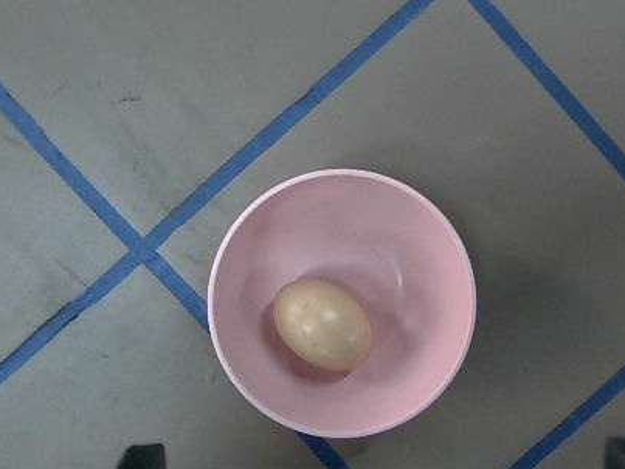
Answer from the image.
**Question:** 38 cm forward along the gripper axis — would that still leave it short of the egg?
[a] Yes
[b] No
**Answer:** [b] No

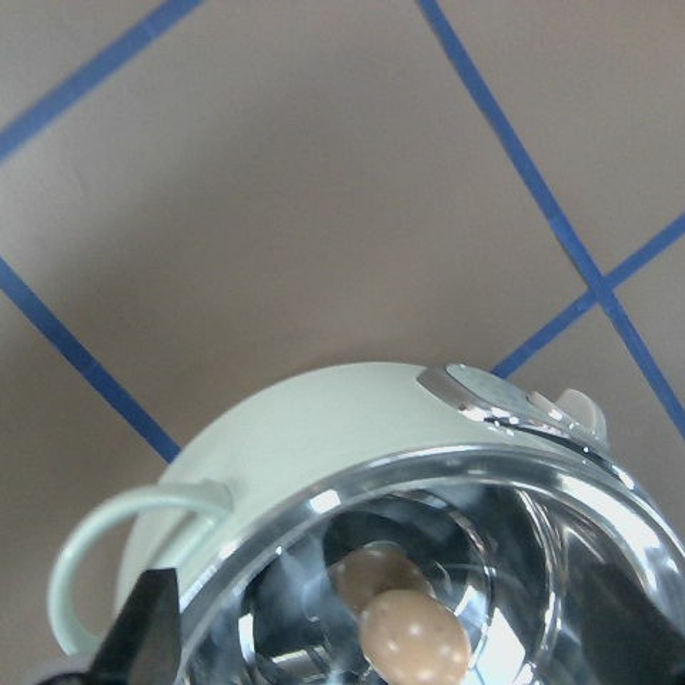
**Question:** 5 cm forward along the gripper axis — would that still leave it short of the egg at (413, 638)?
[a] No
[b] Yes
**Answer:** [b] Yes

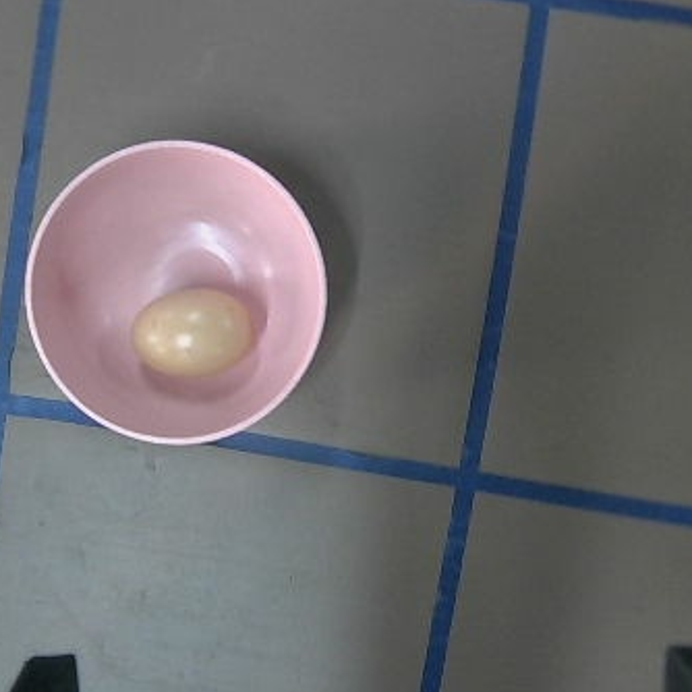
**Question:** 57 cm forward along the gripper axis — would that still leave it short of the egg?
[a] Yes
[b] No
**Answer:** [b] No

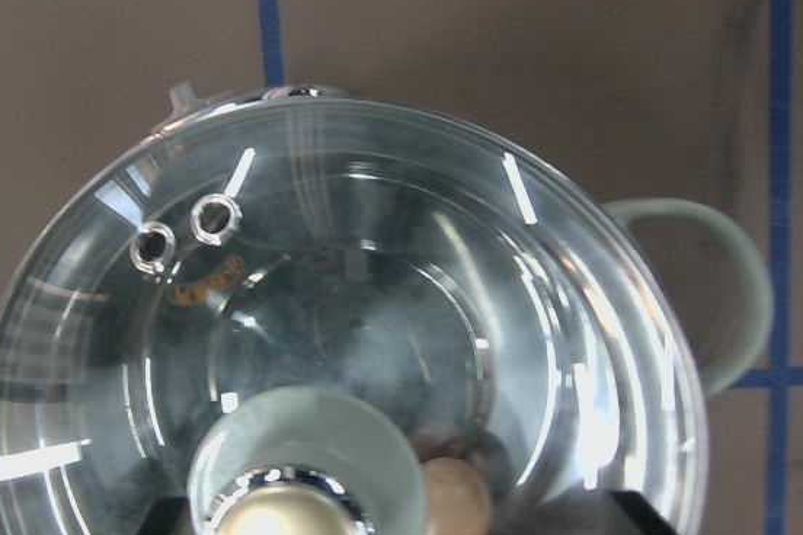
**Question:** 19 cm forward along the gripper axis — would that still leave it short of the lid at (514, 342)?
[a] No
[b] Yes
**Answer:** [a] No

